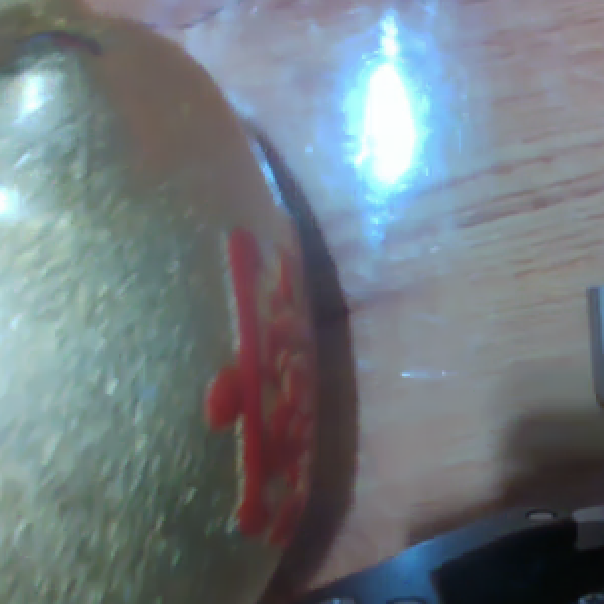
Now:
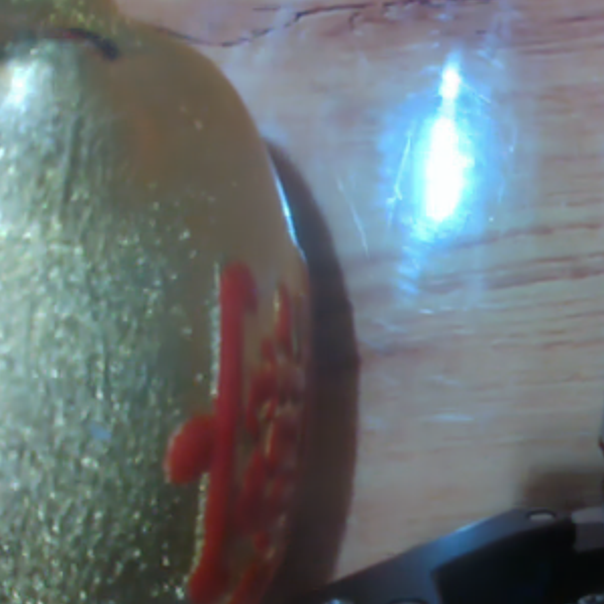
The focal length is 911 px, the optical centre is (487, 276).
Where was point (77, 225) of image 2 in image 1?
[102, 211]
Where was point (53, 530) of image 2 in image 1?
[117, 482]
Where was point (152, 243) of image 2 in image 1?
[165, 220]
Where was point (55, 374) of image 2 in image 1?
[102, 344]
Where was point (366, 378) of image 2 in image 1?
[356, 326]
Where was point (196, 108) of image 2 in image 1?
[179, 93]
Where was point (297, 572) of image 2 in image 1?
[318, 506]
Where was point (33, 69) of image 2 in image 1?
[45, 77]
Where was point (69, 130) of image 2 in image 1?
[84, 127]
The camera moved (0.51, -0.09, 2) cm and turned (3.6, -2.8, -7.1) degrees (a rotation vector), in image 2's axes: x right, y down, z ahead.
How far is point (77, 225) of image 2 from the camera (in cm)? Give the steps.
Match in image 1: (102, 211)
Lens distortion: small
With the camera's turn undone = (102, 211) rotated by (-3.6, 2.8, 7.1) degrees = (162, 226)
Disparity in x = 162 - 77 = 85 px
Pixels from centre = 162 - 487 = -325 px
Depth = (focal length * move right - pixels from centre * move ahead) / disparity = (911 * 0.51 - (-325) * 2) / 85 = (464.61 - (-650)) / 85 = 1114.61 / 85 = 13.1 cm
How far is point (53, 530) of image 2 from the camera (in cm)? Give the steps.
Match in image 1: (117, 482)
Lens distortion: small
With the camera's turn undone = (117, 482) rotated by (-3.6, 2.8, 7.1) degrees = (137, 494)
Disparity in x = 137 - 53 = 84 px
Pixels from centre = 137 - 487 = -350 px
Depth = (focal length * move right - pixels from centre * move ahead) / disparity = (911 * 0.51 - (-350) * 2) / 84 = (464.61 - (-700)) / 84 = 1164.61 / 84 = 13.9 cm
